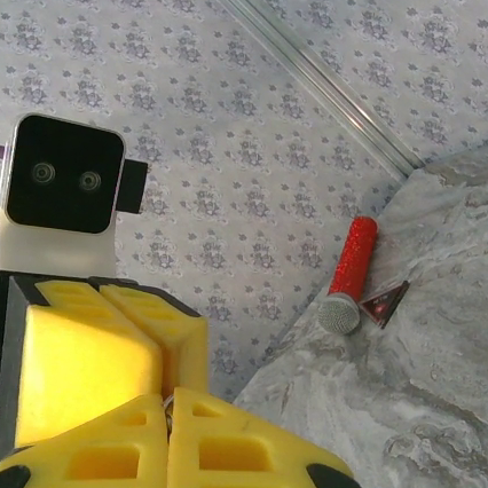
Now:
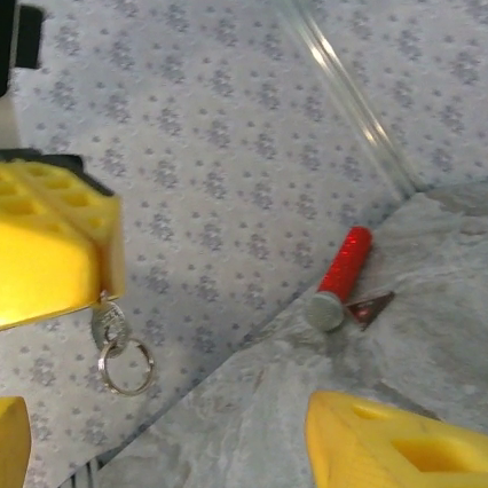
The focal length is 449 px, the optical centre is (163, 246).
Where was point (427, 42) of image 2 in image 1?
[391, 19]
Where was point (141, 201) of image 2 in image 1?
[134, 233]
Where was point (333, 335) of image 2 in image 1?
[353, 337]
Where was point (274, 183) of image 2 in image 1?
[266, 189]
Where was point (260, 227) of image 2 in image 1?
[261, 235]
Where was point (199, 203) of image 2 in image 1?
[194, 223]
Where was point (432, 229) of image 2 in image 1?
[436, 207]
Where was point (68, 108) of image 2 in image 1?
hidden
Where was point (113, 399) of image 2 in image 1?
hidden
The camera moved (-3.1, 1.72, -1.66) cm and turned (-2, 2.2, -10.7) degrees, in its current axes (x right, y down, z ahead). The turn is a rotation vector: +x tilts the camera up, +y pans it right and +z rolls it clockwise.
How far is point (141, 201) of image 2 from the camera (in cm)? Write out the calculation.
In image 1: (134, 233)
Lens distortion: small
With the camera's turn undone = (134, 233) rotated by (2, -2.2, 10.7) degrees = (121, 211)
Disparity in x = 121 - 141 = -20 px
Pixels from centre = 121 - 163 = -42 px
Depth = (focal length * move right - pixels from centre * move ahead) / disparity = (449 * (-3.1) - (-42) * (-1.66)) / (-20) = (-1391.9 - 69.72) / (-20) = -1461.62 / (-20) = 73.1 cm
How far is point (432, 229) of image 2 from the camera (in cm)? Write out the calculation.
In image 1: (436, 207)
Lens distortion: small
With the camera's turn undone = (436, 207) rotated by (2, -2.2, 10.7) degrees = (417, 241)
Disparity in x = 417 - 432 = -15 px
Pixels from centre = 417 - 163 = 254 px
Depth = (focal length * move right - pixels from centre * move ahead) / disparity = (449 * (-3.1) - 254 * (-1.66)) / (-15) = (-1391.9 - (-421.64)) / (-15) = -970.26 / (-15) = 64.7 cm
